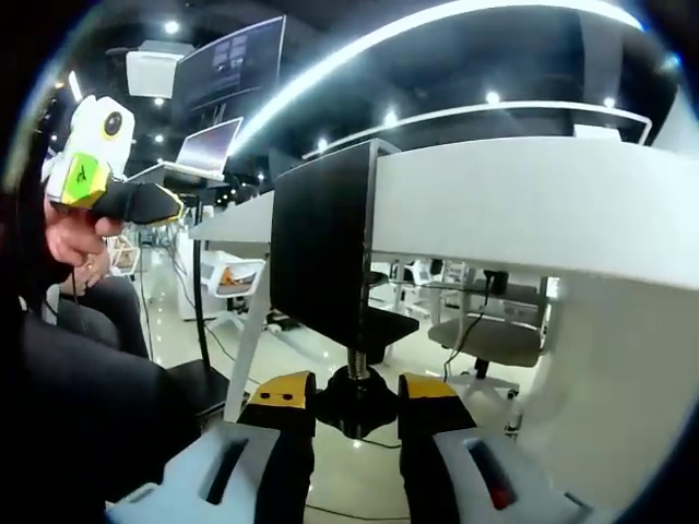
1. The white desk located at (x=524, y=207) — depth (centimetres)? Use a full sentence.
In this image, the depth of the white desk located at (x=524, y=207) is roughly 3.4 cm.
2. Work out how far the black clamp fixture located at (x=326, y=242) is from the camera's viewpoint. Answer in centimetres. Use a full sentence.
The image puts the black clamp fixture located at (x=326, y=242) at a depth of 6.0 cm.
3. What's the range from the camera to the black knob located at (x=356, y=402) (centimetres)? Use a full sentence.
By my estimate, the black knob located at (x=356, y=402) is 8.4 cm from the camera.
4. Measure how far the black knob located at (x=356, y=402) and the black clamp fixture located at (x=326, y=242) are from each other. Answer in centimetres. Use a full sentence.
As the crow flies, the black knob located at (x=356, y=402) to the black clamp fixture located at (x=326, y=242) is 6.9 cm.
5. the depth at the laptop located at (x=205, y=149) (centimetres)? Use a full sentence.
The camera is separated from the laptop located at (x=205, y=149) by 65.2 cm.
6. Where along the depth axis is point (x=366, y=429), counting from the camera (centimetres)? Use a full sentence.
By my estimate, point (x=366, y=429) is 7.9 cm from the camera.
7. So how far away from us is point (x=308, y=365) in this picture (centimetres)? Use a full sentence.
From where the picture was taken, point (x=308, y=365) is about 131.8 cm away.
8. depth of point (x=305, y=405)
Answer in centimetres. Use a full sentence.
The range from the camera to point (x=305, y=405) is 7.3 cm.
